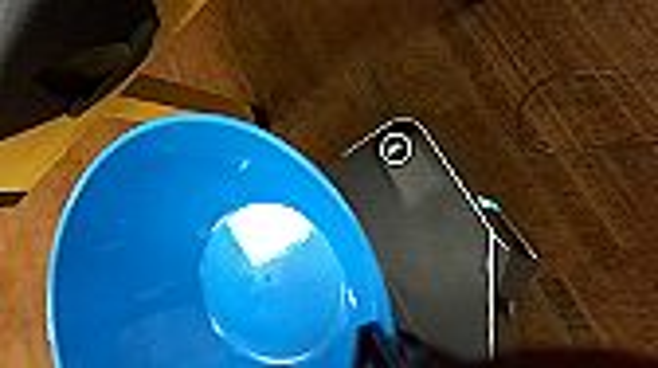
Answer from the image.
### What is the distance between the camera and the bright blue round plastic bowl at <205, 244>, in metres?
0.207 m from the camera.

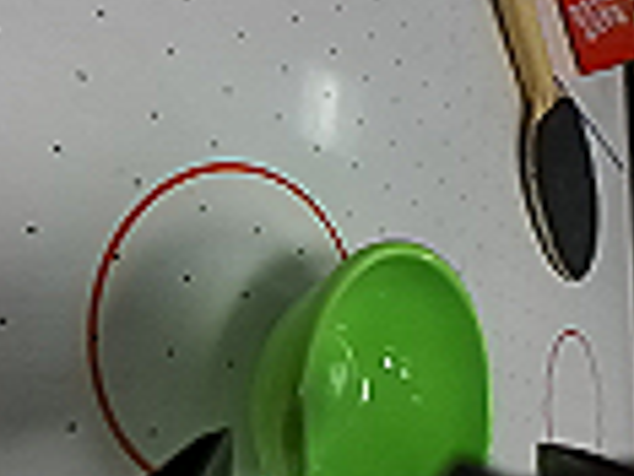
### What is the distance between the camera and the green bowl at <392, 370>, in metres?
0.209 m from the camera.

